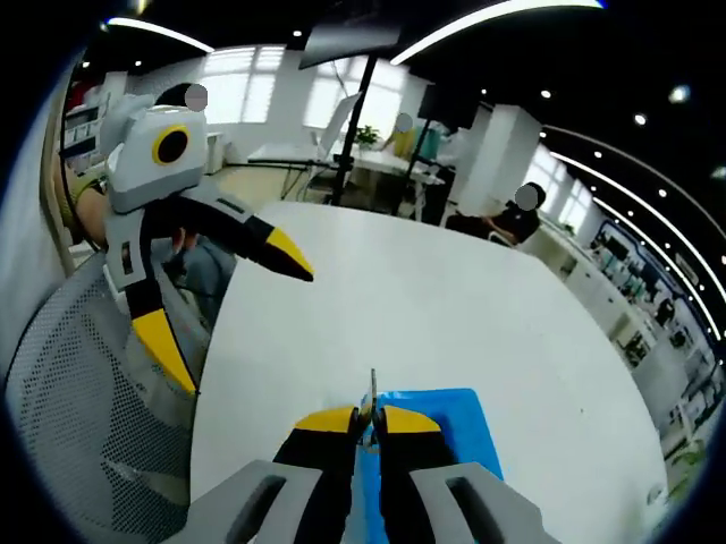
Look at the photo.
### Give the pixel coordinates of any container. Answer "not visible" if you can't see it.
[448, 425]

